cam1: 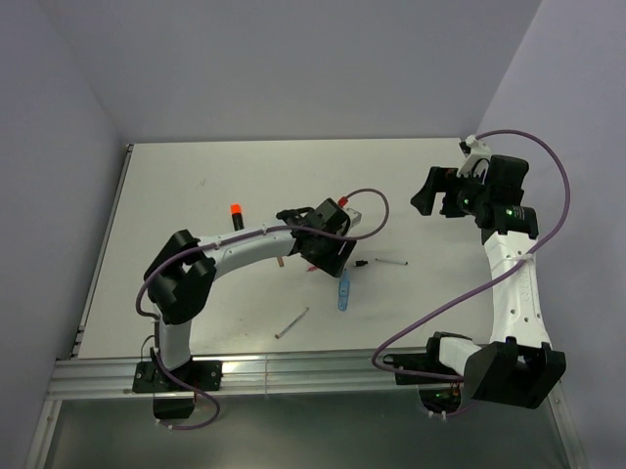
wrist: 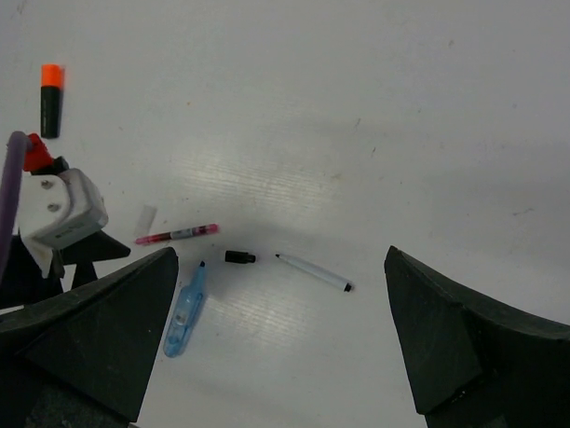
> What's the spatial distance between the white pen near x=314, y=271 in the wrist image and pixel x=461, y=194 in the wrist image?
6.5 inches.
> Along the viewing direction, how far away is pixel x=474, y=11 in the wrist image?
14.2 inches.
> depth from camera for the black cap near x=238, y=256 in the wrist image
16.2 inches.
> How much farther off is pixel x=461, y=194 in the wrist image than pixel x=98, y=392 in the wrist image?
10.1 inches.
